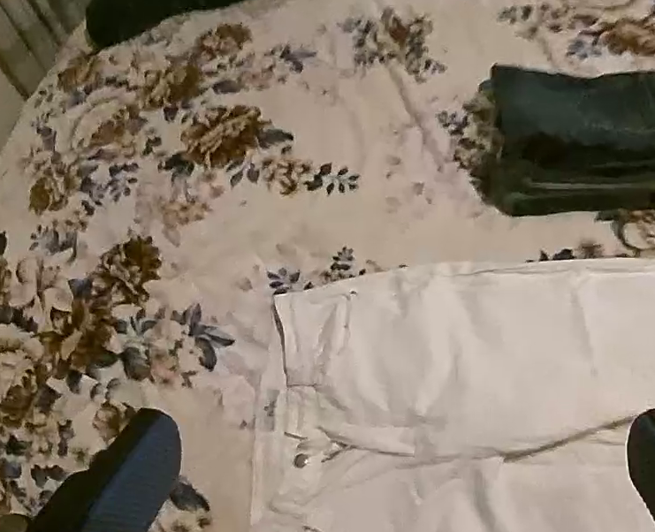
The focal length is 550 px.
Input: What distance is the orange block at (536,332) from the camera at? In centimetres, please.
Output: This photo doesn't show any orange block.
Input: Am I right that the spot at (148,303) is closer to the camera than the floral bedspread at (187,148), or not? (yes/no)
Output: Yes.
